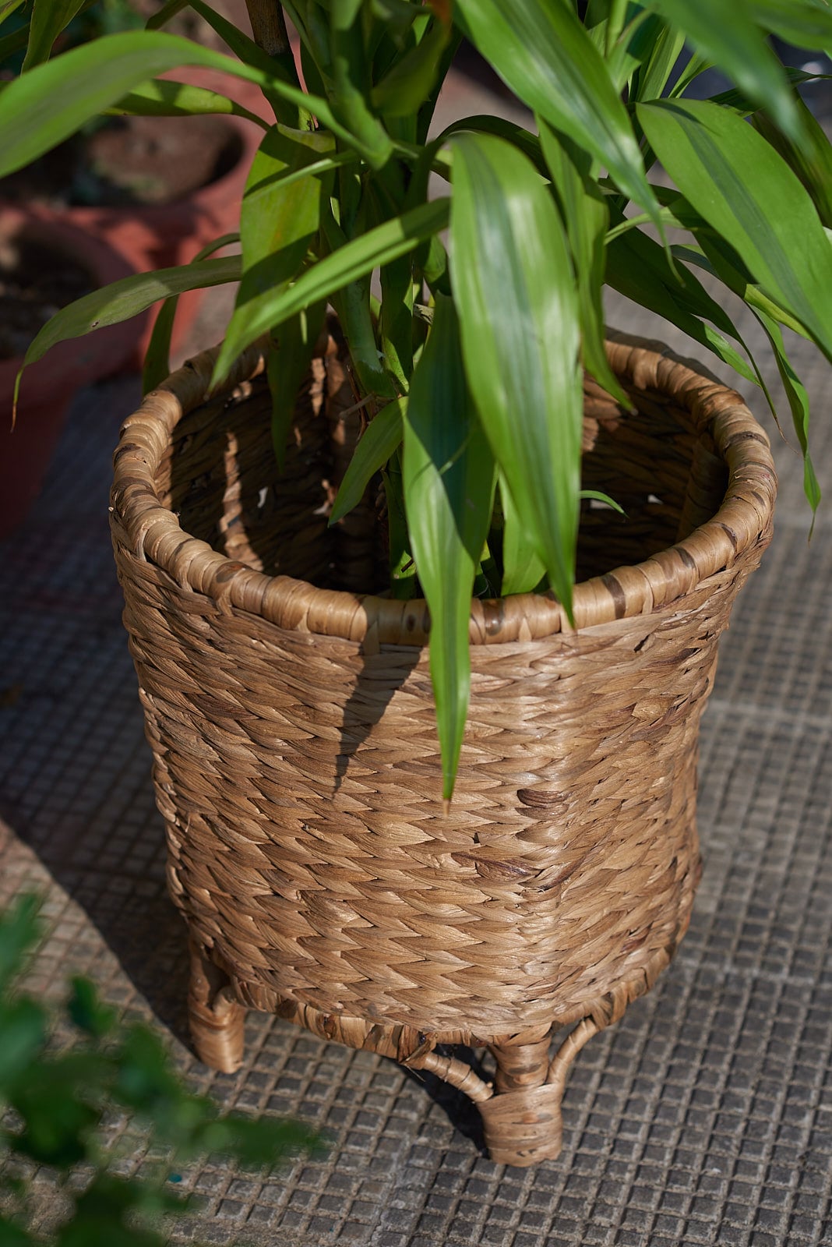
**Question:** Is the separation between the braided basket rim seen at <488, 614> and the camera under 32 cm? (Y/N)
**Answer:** N

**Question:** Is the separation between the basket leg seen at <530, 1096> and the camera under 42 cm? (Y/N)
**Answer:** N

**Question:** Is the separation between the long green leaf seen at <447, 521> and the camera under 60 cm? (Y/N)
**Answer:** N

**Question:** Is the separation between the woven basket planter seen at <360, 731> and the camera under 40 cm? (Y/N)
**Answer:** N

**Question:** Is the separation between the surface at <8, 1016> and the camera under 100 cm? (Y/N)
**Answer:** Y

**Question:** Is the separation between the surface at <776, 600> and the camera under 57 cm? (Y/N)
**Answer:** N

